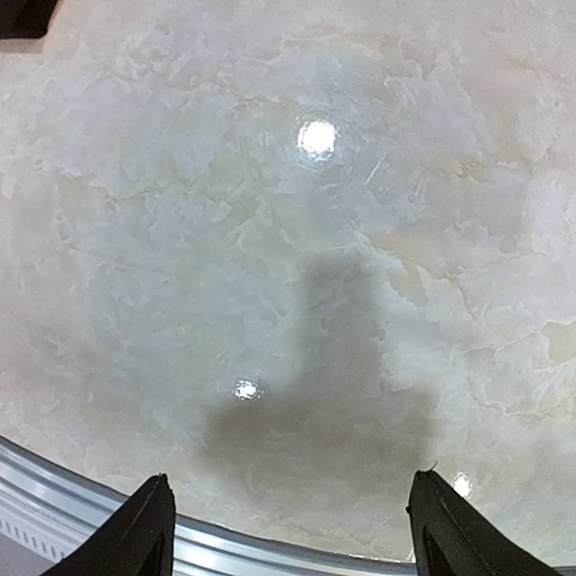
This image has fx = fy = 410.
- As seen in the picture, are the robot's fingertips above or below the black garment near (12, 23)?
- Below
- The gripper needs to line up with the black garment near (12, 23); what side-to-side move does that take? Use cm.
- Left: 20 centimeters
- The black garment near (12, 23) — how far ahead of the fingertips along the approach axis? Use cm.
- 20 centimeters
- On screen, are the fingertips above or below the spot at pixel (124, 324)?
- Below
